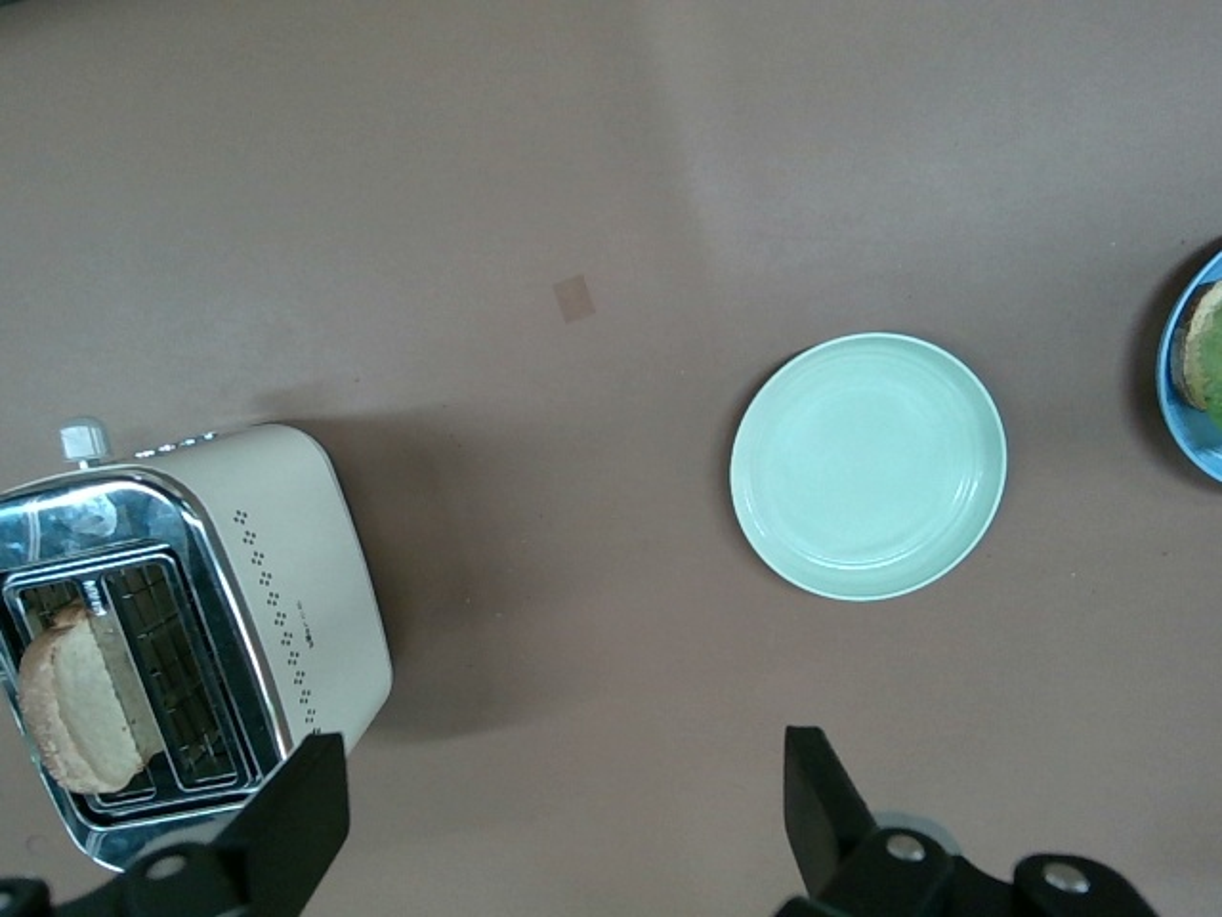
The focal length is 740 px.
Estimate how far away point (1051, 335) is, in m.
0.535
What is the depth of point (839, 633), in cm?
58.9
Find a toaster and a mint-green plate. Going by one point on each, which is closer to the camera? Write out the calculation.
Toaster: pixel (205, 549), depth ≈ 40.3 cm
Mint-green plate: pixel (867, 463), depth ≈ 55.3 cm
Depths: 40.3 < 55.3
Answer: toaster
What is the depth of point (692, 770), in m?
0.621
